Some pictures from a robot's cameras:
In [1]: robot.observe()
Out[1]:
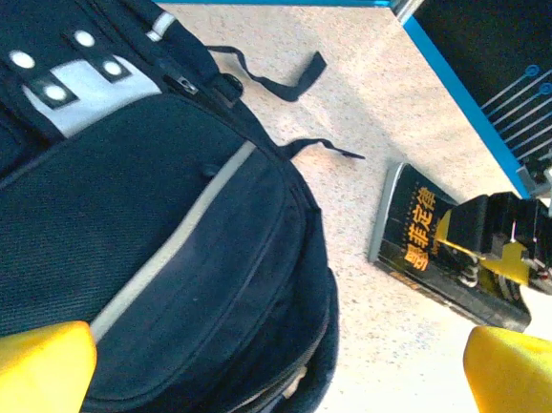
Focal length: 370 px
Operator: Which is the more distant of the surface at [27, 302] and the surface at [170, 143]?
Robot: The surface at [170, 143].
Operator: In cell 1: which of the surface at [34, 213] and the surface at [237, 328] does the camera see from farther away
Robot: The surface at [237, 328].
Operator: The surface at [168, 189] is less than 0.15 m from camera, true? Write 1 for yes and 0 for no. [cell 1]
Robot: 0
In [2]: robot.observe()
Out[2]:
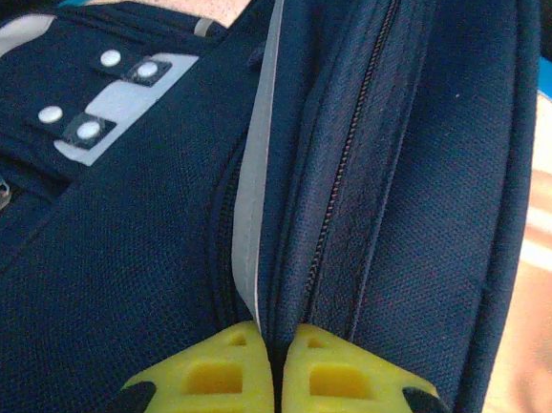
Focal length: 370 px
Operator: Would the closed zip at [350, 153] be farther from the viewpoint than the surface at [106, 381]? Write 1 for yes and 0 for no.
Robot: 0
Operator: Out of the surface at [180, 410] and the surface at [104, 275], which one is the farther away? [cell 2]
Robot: The surface at [104, 275].
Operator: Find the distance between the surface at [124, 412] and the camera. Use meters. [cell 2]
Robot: About 0.056 m.
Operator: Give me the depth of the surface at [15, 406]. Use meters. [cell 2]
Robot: About 0.120 m.
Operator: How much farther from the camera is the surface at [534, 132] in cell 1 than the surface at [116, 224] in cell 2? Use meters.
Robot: 0.467 m.
